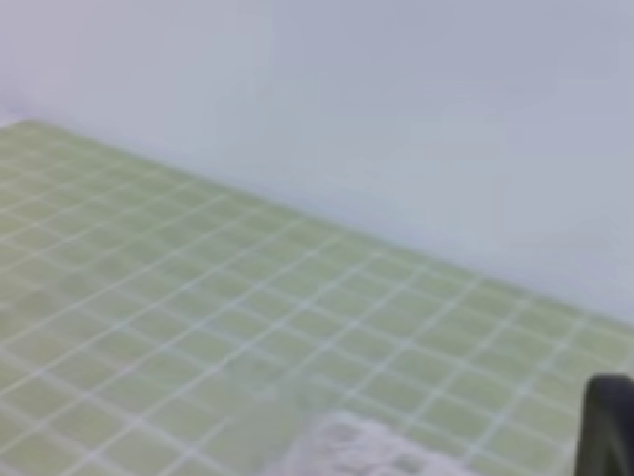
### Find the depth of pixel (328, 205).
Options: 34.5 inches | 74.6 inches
34.5 inches

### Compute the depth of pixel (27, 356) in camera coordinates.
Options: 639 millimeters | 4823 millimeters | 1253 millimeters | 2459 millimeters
639 millimeters

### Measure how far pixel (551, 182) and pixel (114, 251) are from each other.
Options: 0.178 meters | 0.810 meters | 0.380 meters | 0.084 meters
0.380 meters

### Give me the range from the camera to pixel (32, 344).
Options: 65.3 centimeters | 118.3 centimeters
65.3 centimeters

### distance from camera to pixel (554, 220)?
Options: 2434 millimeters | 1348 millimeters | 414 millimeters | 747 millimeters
747 millimeters

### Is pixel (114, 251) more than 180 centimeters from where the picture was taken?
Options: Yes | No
No

